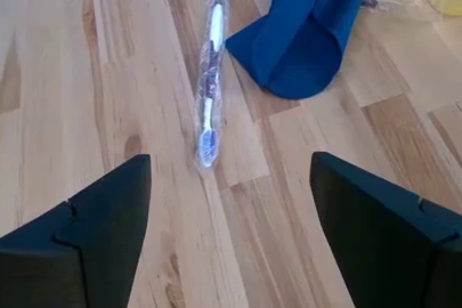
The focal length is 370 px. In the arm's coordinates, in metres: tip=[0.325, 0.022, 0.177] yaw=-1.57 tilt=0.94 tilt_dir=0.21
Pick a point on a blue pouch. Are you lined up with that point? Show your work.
Blue pouch: pixel (309, 6)
Where the gripper would land if lowered vertically: (289, 262)
Error right in the picture ≈ 0.045 m
Error up in the picture ≈ 0.210 m
Picture right, in the arm's axes = (cos(yaw), sin(yaw)) = (cos(-1.57), sin(-1.57)) = (0.001, -1.000)
Picture up, in the arm's axes = (-sin(yaw), cos(yaw)) = (1.000, 0.001)
Move = error right · picture right + error up · picture up = 0.045 · (0.001, -1.000) + 0.210 · (1.000, 0.001) = (0.210, -0.045) m
Goal = tip + move = (0.325, 0.022) + (0.210, -0.045) = (0.535, -0.023) m
Length of the move = √(0.210² + (-0.045)²) = 0.215 m
Lined up (within 0.02 m)? 0.215 ≥ 0.02, so no
